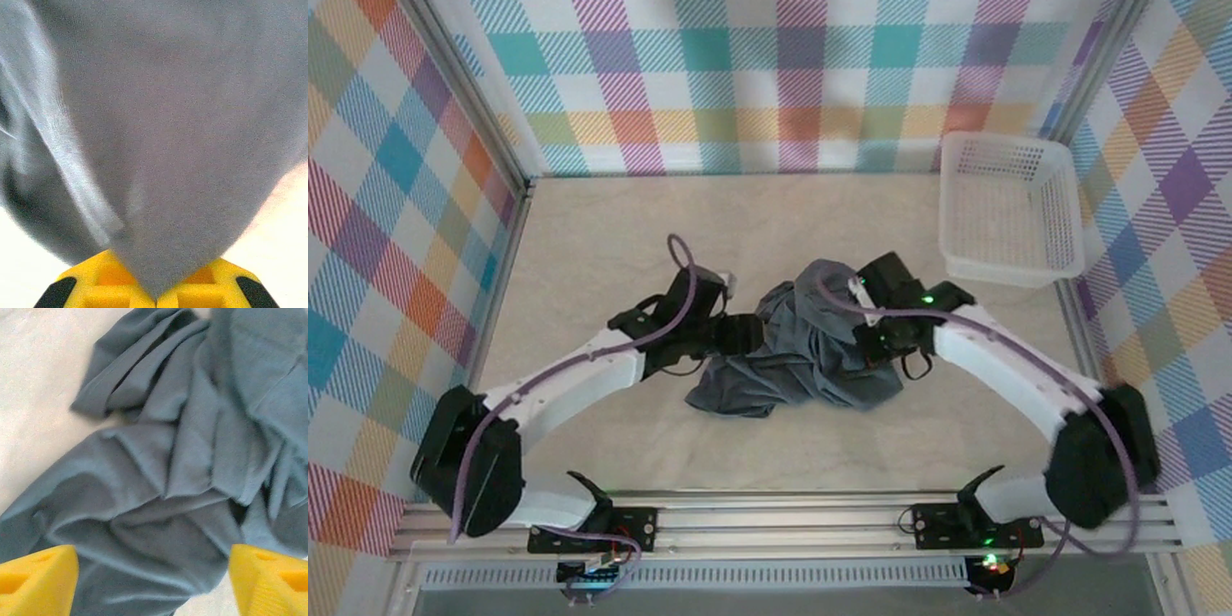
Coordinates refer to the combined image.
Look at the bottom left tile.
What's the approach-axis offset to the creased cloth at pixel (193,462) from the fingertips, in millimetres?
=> 96 mm
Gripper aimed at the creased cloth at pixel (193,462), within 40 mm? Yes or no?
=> yes
